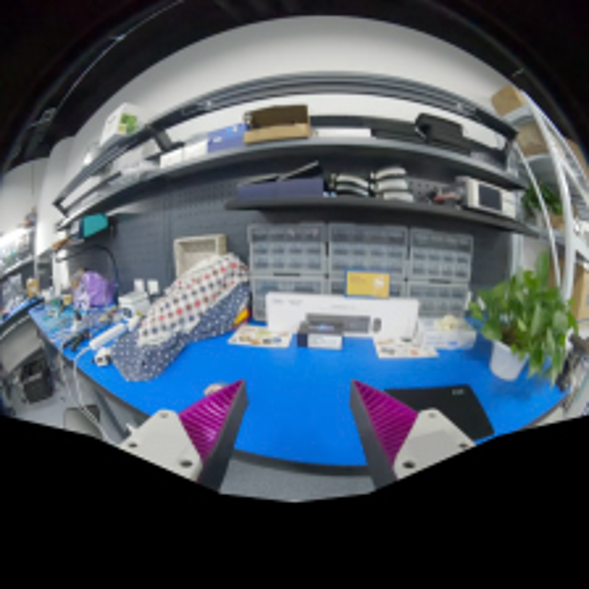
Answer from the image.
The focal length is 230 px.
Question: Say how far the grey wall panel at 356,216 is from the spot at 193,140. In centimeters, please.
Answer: 80.8 centimeters

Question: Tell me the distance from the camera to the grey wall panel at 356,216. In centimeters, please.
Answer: 88.6 centimeters

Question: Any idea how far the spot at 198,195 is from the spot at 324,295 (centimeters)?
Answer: 79.9 centimeters

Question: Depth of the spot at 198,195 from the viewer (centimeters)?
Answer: 100.7 centimeters

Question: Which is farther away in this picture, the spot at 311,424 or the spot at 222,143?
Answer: the spot at 222,143

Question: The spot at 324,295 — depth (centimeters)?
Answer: 78.6 centimeters

